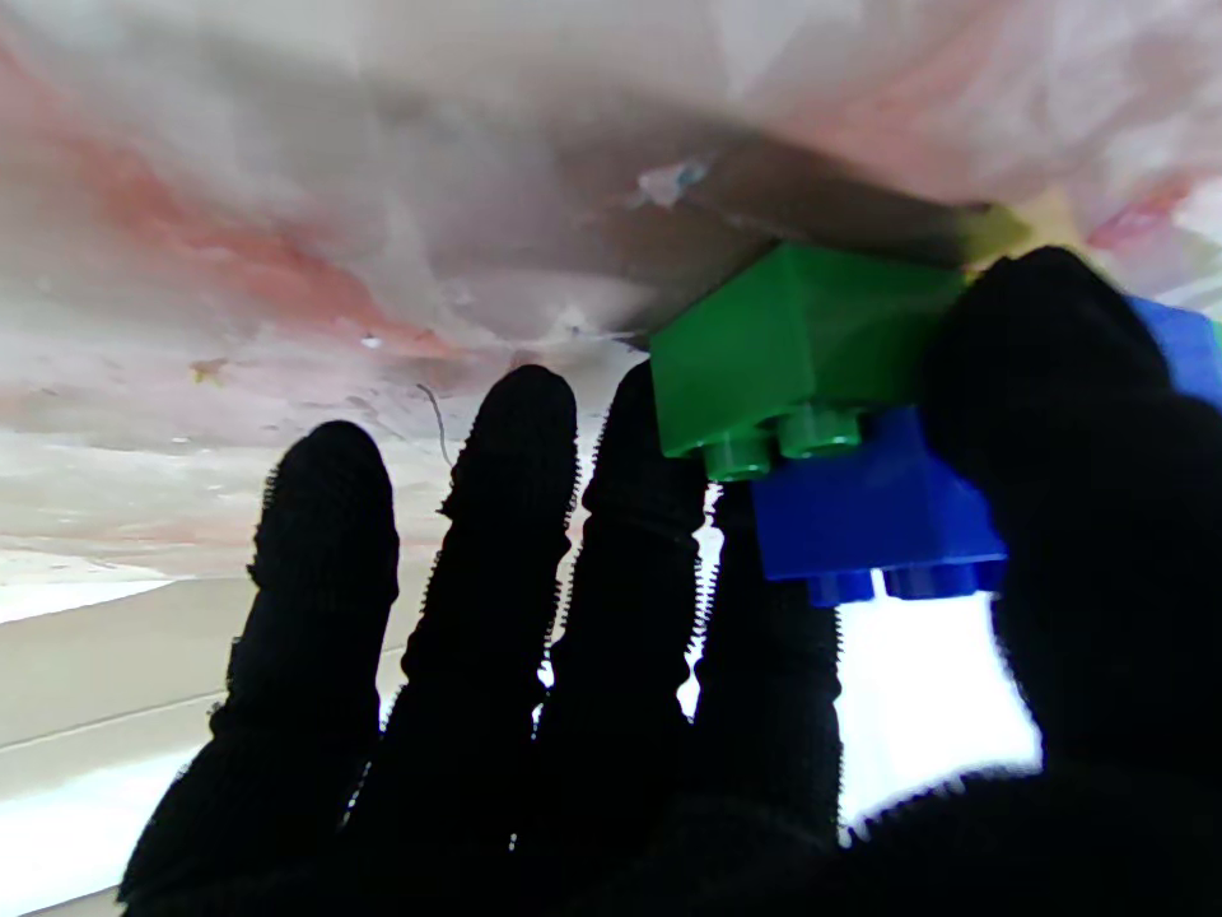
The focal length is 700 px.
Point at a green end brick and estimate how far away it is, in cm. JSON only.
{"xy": [791, 352], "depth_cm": 8.2}
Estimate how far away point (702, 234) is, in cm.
8.2
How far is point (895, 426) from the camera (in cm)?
8.3
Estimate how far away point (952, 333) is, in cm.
7.9
